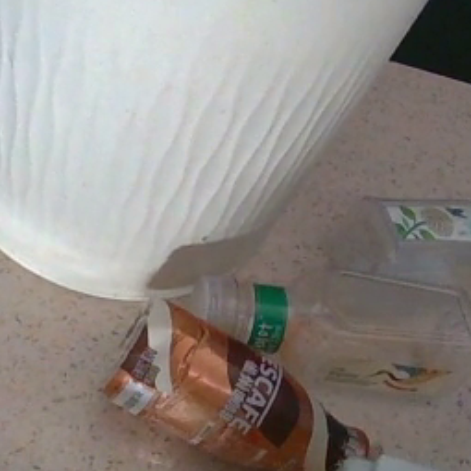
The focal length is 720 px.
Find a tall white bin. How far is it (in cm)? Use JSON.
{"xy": [165, 37], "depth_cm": 26.5}
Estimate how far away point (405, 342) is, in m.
0.400
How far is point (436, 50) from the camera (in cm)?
64.7
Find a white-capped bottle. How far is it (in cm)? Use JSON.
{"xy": [346, 329], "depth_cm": 39.5}
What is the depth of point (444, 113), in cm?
62.8
